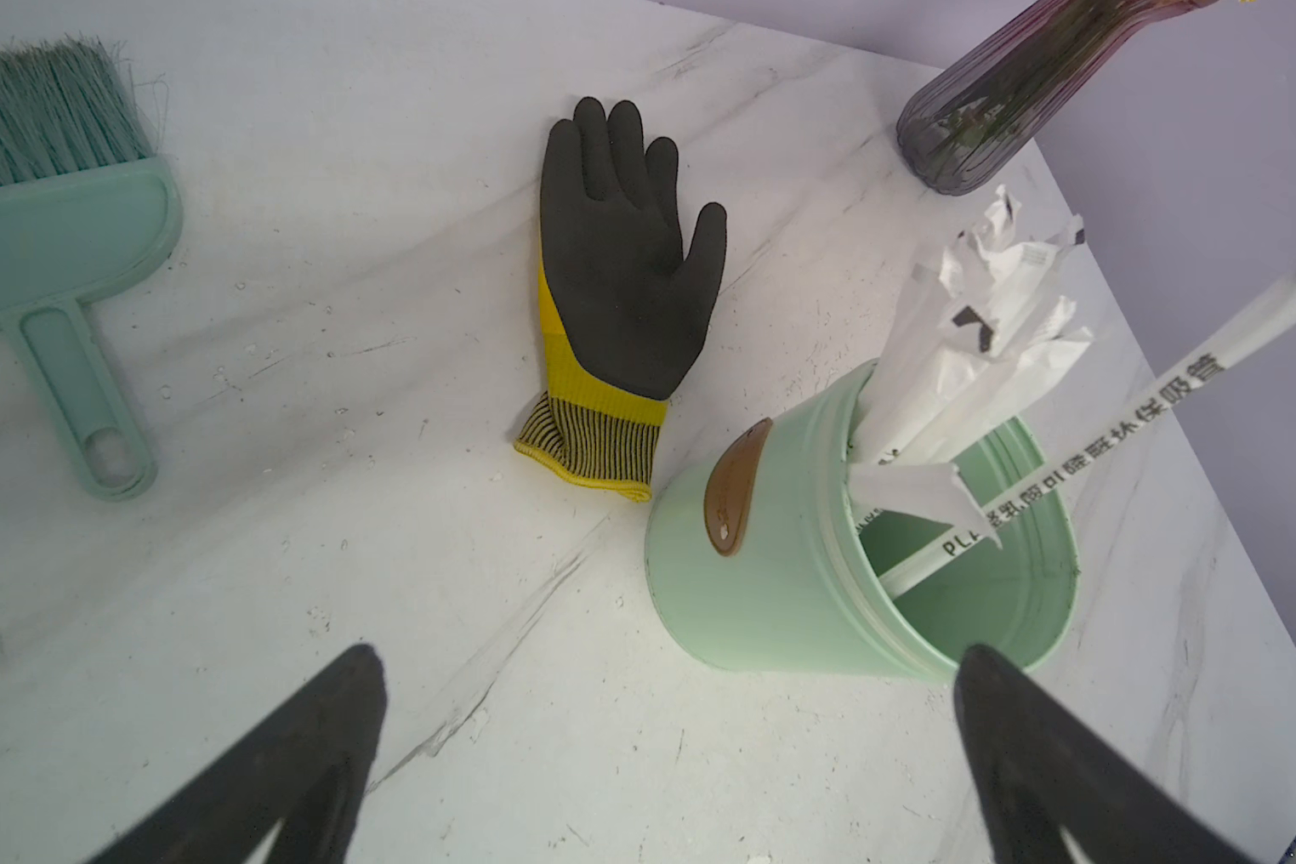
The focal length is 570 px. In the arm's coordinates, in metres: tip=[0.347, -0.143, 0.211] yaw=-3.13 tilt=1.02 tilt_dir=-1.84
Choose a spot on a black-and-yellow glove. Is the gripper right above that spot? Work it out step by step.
Black-and-yellow glove: at (624, 298)
Going straight down, the gripper lands at: (492, 680)
Offset right in the image ≈ 0.044 m
Offset up in the image ≈ 0.183 m
Image right, in the arm's axes = (cos(yaw), sin(yaw)) = (cos(-3.13), sin(-3.13)) = (-1.000, -0.012)
Image up, in the arm's axes = (-sin(yaw), cos(yaw)) = (0.012, -1.000)
Move = offset right · image right + offset up · image up = 0.044 · (-1.000, -0.012) + 0.183 · (0.012, -1.000) = (-0.042, -0.184) m
Goal = tip + move = (0.347, -0.143) + (-0.042, -0.184) = (0.305, -0.327) m
Length of the move = √((-0.042)² + (-0.184)²) = 0.189 m
Lined up (within 0.02 m)? 0.189 ≥ 0.02, so no
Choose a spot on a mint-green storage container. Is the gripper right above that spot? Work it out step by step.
Mint-green storage container: at (788, 603)
Going straight down, the gripper lands at: (492, 680)
Offset right in the image ≈ 0.081 m
Offset up in the image ≈ 0.022 m
Image right, in the arm's axes = (cos(yaw), sin(yaw)) = (cos(-3.13), sin(-3.13)) = (-1.000, -0.012)
Image up, in the arm's axes = (-sin(yaw), cos(yaw)) = (0.012, -1.000)
Move = offset right · image right + offset up · image up = 0.081 · (-1.000, -0.012) + 0.022 · (0.012, -1.000) = (-0.081, -0.023) m
Goal = tip + move = (0.347, -0.143) + (-0.081, -0.023) = (0.266, -0.166) m
Length of the move = √((-0.081)² + (-0.023)²) = 0.084 m
Lined up (within 0.02 m)? 0.084 ≥ 0.02, so no
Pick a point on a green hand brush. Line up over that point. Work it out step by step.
Green hand brush: at (23, 192)
Going straight down, the gripper lands at: (492, 680)
Offset right in the image ≈ -0.213 m
Offset up in the image ≈ 0.163 m
Image right, in the arm's axes = (cos(yaw), sin(yaw)) = (cos(-3.13), sin(-3.13)) = (-1.000, -0.012)
Image up, in the arm's axes = (-sin(yaw), cos(yaw)) = (0.012, -1.000)
Move = offset right · image right + offset up · image up = -0.213 · (-1.000, -0.012) + 0.163 · (0.012, -1.000) = (0.215, -0.160) m
Goal = tip + move = (0.347, -0.143) + (0.215, -0.160) = (0.562, -0.303) m
Length of the move = √(0.215² + (-0.160)²) = 0.268 m
Lined up to begin with (within 0.02 m)? 0.268 ≥ 0.02, so no
